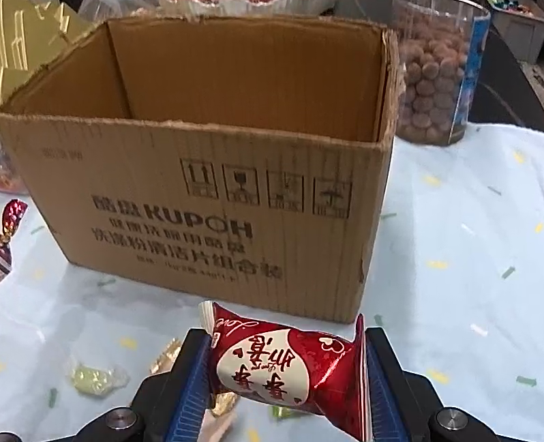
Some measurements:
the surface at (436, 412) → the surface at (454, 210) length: 12.0 inches
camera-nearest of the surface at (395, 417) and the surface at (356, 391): the surface at (395, 417)
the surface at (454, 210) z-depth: 13.5 inches
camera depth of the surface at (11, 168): 14.5 inches
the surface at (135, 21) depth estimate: 12.0 inches
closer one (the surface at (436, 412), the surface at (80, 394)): the surface at (436, 412)
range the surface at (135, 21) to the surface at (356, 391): 12.6 inches
